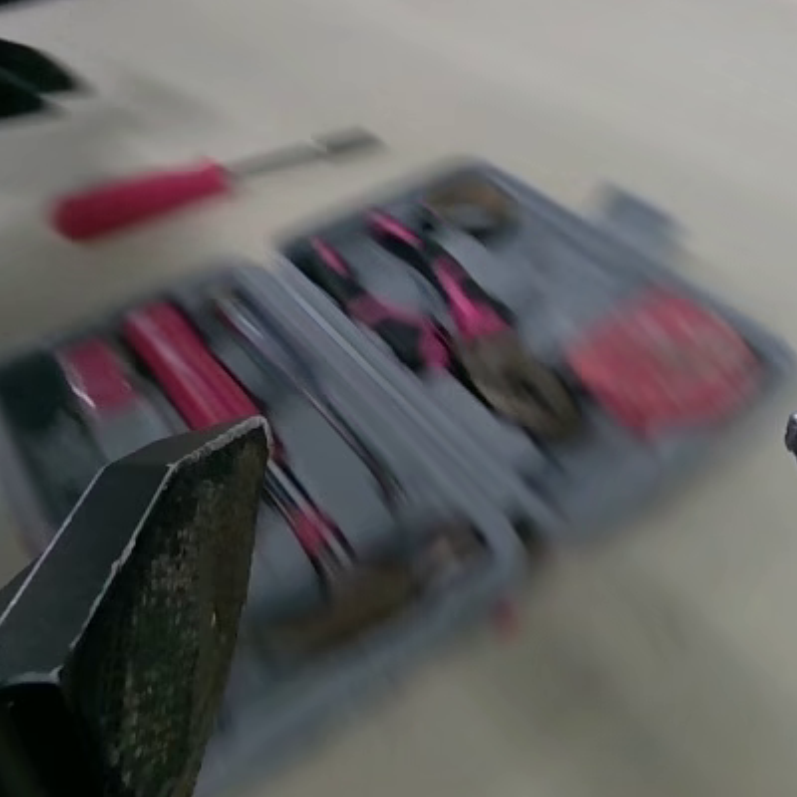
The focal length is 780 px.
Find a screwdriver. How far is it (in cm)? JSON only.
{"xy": [110, 206], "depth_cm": 38.6}
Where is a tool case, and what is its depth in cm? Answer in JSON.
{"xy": [562, 269], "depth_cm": 33.2}
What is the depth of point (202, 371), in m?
0.29
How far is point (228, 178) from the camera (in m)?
0.41
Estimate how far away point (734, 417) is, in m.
0.25
